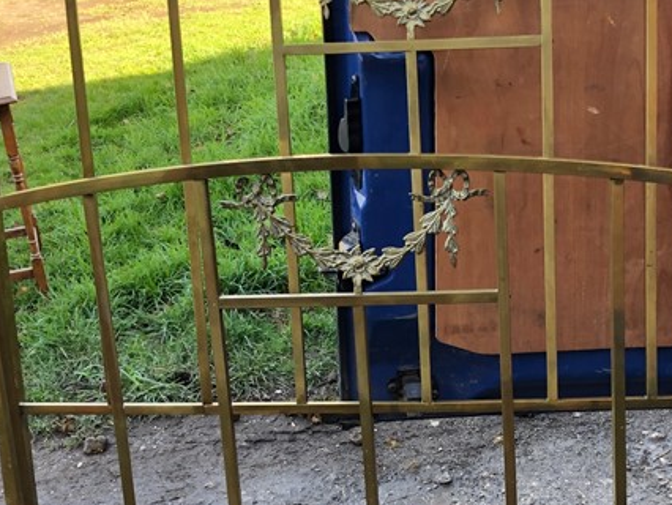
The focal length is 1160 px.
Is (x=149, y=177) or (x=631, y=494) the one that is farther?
(x=631, y=494)

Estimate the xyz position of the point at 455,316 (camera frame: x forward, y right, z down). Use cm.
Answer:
(280, 29, 16)

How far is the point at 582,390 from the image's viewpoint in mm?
2865

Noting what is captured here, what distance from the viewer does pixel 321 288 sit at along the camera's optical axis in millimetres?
4223

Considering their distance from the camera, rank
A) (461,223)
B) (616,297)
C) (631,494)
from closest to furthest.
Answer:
(616,297)
(461,223)
(631,494)

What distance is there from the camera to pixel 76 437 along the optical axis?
3.84 meters

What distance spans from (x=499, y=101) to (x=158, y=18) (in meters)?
8.36

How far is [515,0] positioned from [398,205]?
1.84 ft

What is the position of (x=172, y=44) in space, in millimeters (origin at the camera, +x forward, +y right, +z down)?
(2052, -280, -356)

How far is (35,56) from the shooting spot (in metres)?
9.59

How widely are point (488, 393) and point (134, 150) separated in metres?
3.84

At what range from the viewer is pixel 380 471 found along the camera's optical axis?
11.3ft

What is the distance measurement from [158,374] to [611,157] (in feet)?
6.83

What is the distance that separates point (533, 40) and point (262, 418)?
2155 mm

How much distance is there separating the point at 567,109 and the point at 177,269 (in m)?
2.58

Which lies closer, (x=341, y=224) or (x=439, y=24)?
(x=439, y=24)

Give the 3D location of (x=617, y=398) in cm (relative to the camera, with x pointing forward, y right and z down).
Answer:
(177, 44, 23)

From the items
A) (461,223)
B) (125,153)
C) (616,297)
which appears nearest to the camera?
(616,297)

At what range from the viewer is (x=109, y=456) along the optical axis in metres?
3.73

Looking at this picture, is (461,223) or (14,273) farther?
(14,273)

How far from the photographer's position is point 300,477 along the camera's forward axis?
345cm

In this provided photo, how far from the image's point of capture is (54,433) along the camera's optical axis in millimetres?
3908

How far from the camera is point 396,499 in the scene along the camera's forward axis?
10.8ft
